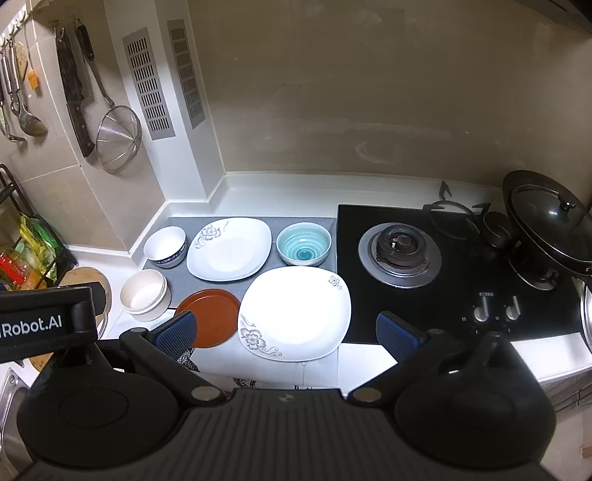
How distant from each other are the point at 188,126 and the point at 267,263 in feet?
1.331

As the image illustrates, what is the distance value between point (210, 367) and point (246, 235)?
34.6 centimetres

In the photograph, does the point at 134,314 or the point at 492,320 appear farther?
the point at 134,314

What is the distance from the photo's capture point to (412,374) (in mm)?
64

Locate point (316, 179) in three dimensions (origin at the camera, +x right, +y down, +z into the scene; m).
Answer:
(0.082, -0.209, 0.809)

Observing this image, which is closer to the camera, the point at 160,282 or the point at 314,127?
the point at 160,282

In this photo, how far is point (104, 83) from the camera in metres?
0.451

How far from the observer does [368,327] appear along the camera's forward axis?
19.96 inches

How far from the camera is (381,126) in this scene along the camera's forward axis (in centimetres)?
66.4

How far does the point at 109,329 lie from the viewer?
0.551 metres

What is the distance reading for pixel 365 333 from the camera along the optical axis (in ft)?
1.636

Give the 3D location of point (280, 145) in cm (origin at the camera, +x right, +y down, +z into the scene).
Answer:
(-2.5, -30.0, 76.8)

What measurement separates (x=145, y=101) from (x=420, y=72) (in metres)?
0.692

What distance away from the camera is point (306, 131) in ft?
2.361

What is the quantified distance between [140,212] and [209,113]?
0.343 meters

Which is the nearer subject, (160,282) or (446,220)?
(160,282)

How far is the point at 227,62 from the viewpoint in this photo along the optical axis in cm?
59.7

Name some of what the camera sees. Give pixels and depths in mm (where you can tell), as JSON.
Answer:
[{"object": "brown round plate", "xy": [212, 316], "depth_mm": 550}, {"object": "lidded wok", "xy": [547, 229]}, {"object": "teal bowl", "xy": [304, 244], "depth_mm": 663}, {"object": "gas stove", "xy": [426, 266], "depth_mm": 580}, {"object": "cream bowl", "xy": [144, 299], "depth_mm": 586}]
